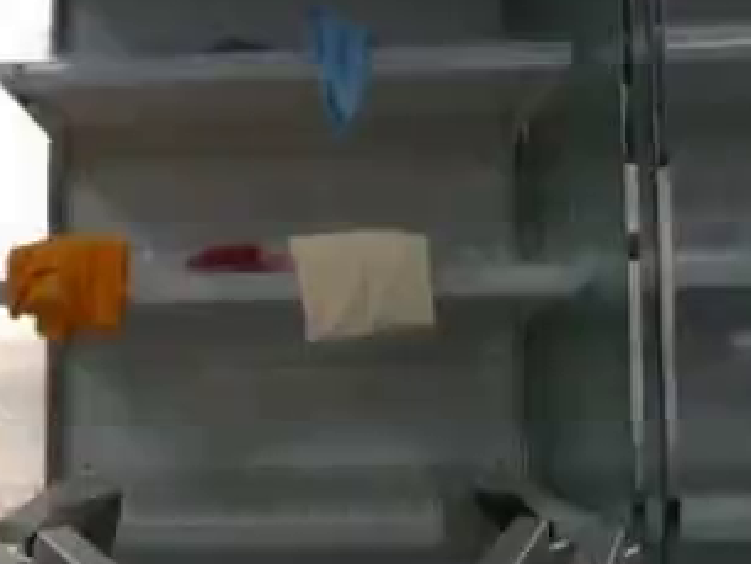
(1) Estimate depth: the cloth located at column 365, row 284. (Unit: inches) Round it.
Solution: About 47 in.
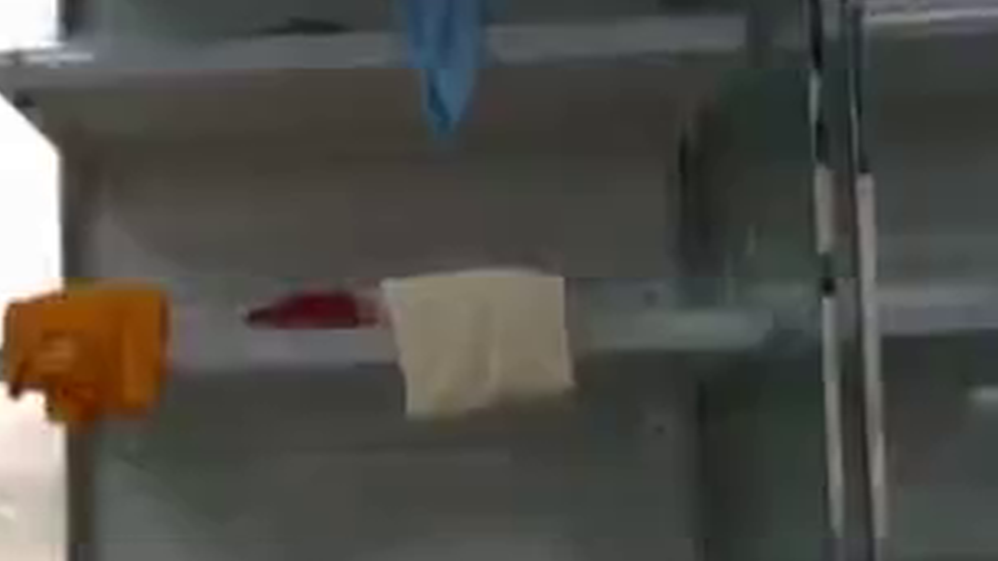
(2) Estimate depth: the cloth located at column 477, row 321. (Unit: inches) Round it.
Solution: About 47 in.
